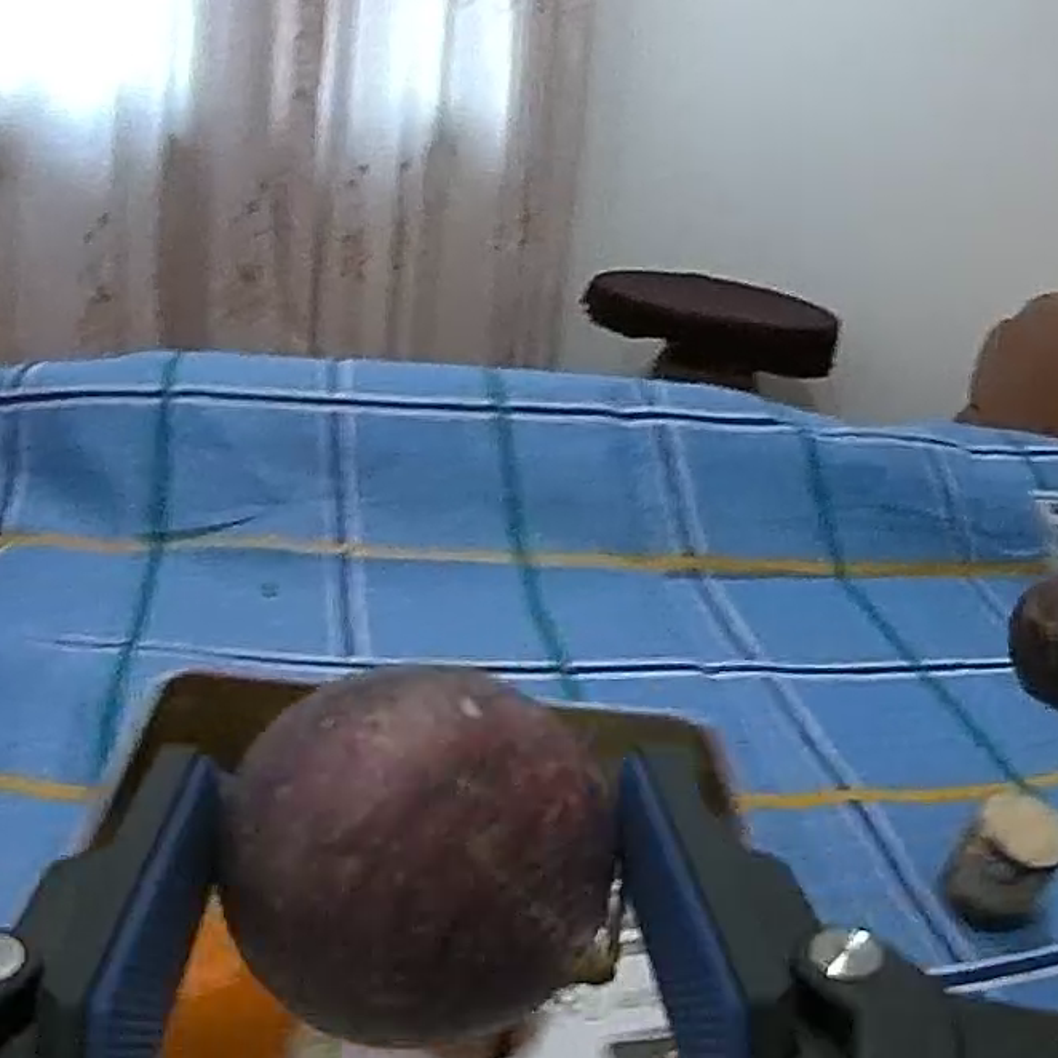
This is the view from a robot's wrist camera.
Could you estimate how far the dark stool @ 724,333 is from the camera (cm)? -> Roughly 202.3 centimeters from the viewpoint.
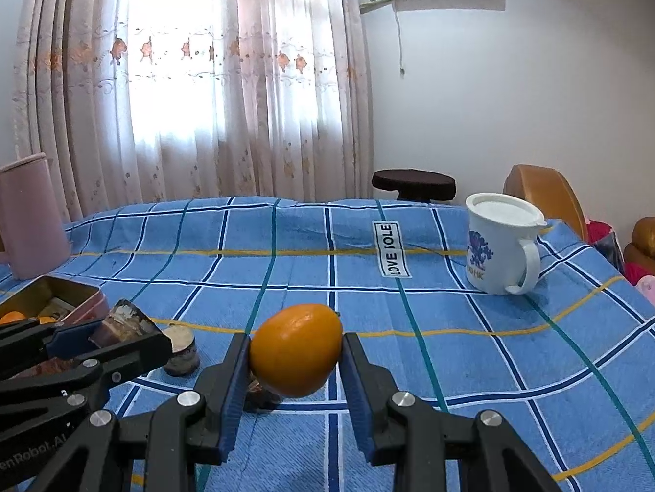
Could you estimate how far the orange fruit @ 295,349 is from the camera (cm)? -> Roughly 10.4 centimeters from the viewpoint.
